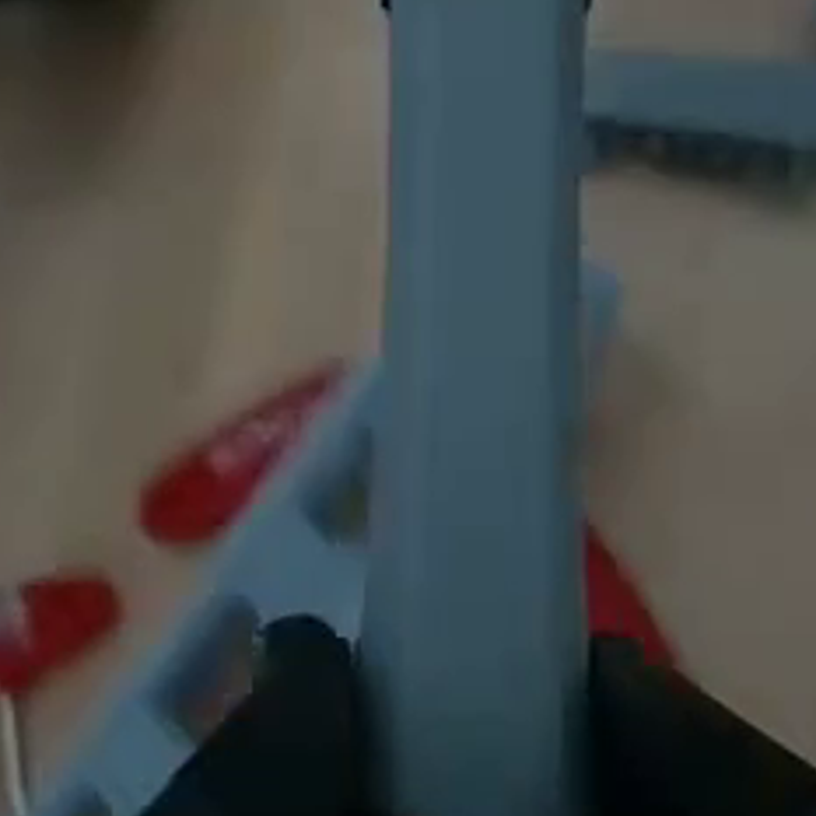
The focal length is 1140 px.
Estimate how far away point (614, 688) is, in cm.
9.1
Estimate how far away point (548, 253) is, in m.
0.100
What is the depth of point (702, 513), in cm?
22.6
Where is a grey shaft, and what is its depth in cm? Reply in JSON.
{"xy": [474, 379], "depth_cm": 9.8}
